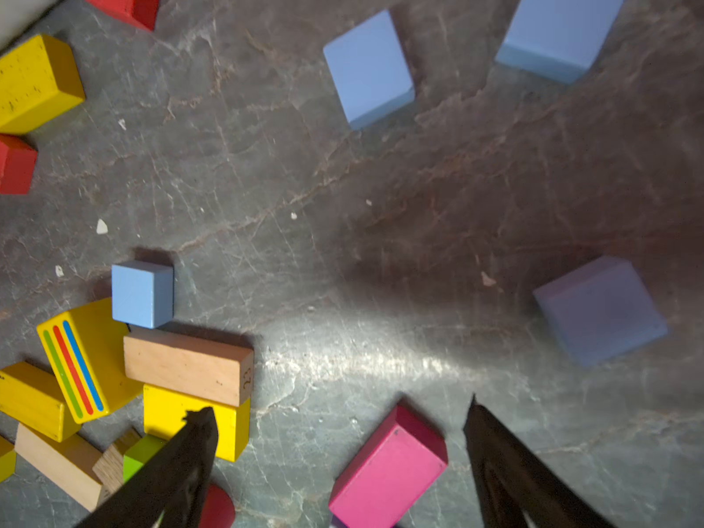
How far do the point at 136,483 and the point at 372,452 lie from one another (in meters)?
0.104

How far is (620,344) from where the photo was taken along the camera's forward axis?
4.52 inches

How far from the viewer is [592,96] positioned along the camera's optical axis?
11.7 cm

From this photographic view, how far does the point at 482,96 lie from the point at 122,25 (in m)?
0.187

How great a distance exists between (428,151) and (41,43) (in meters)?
0.206

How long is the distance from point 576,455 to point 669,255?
0.087m

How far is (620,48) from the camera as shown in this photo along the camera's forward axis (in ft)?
0.371

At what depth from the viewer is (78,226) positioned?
0.176 metres

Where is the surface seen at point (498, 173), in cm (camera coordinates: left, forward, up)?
(-6.1, 12.7, 3.6)

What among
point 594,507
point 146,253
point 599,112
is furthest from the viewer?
point 146,253

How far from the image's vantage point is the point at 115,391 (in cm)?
16.0

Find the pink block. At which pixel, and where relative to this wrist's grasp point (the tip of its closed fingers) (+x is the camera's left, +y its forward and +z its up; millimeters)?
(386, 471), offset (-20, 44, -41)

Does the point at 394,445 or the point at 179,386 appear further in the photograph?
the point at 179,386

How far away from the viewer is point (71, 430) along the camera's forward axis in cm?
19.3

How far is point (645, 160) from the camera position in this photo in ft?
0.384

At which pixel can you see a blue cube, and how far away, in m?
(368, 68), 0.118 m

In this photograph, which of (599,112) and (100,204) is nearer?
(599,112)

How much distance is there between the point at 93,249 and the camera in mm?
176

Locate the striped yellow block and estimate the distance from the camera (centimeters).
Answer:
(80, 360), 15.3 centimeters

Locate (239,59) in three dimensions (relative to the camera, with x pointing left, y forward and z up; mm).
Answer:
(56, 141, 94)
